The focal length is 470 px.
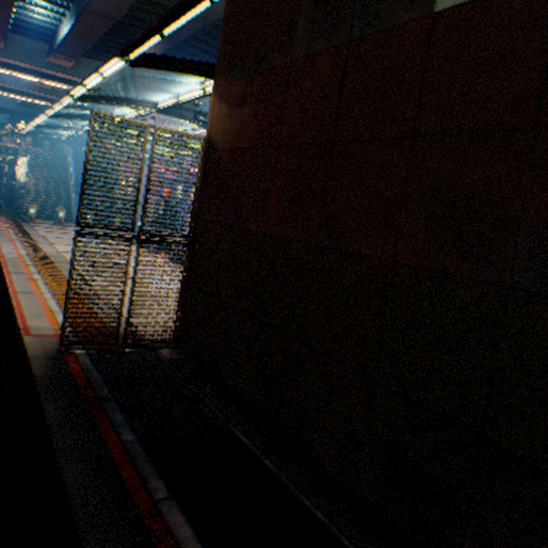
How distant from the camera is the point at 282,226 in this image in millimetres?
7709

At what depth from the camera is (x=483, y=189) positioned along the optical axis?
470 cm

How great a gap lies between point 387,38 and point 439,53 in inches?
38.9

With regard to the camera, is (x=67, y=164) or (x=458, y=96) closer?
(x=458, y=96)

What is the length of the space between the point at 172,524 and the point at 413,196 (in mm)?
4467

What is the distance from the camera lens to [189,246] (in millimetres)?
10880

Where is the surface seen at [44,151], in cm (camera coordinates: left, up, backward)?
(2283, 1237, -4560)

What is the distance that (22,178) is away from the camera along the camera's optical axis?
38.1 metres

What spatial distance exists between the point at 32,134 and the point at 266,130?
32720mm

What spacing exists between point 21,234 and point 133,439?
2399 cm

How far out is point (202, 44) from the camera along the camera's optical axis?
34667 mm

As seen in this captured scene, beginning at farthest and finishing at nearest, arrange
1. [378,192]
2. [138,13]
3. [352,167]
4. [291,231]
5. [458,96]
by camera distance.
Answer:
[138,13]
[291,231]
[352,167]
[378,192]
[458,96]

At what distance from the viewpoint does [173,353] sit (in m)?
10.4

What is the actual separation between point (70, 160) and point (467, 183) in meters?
47.0

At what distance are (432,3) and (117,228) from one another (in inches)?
284

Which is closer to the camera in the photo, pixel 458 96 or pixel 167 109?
pixel 458 96

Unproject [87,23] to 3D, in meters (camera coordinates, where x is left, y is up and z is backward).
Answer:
(12.25, 16.60, -29.45)

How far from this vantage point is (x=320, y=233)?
6.87 metres

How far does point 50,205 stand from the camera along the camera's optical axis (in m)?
40.6

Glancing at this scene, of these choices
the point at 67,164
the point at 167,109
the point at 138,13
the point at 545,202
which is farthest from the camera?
the point at 67,164

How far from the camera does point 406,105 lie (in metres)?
5.59

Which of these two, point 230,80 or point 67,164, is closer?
point 230,80

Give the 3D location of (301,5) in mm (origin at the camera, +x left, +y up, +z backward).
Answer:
(-479, 4640, -7598)
